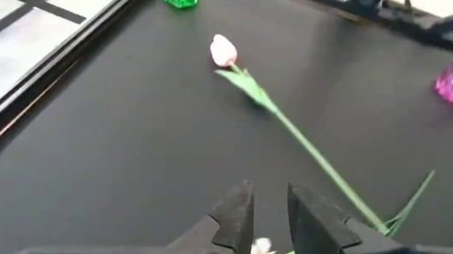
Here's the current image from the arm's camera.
Prompt: Let's figure out how wide the pink tulip is. Answer in m.
Response: The pink tulip measures 0.033 metres across.

Prompt: The pink tulip — how long is it (m)?
Response: The longest measurement of the pink tulip is around 0.049 metres.

